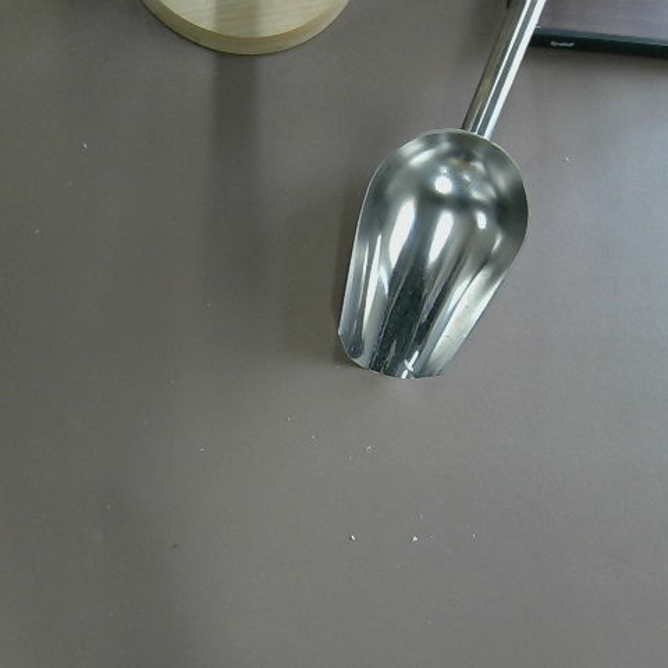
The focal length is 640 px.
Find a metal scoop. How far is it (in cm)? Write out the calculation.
Position in the image: (441, 223)
Edge pixels: (377, 170), (525, 199)
Span in pixels = √((525 - 377)² + (199 - 170)²) = 151 px
Actual span ≈ 8.8 cm
Distance = focal length × actual span / span in pixels = 640 × 8.8 / 151 = 37.3 cm
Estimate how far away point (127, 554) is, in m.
0.375
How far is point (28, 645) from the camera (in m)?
0.365
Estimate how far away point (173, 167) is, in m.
0.382
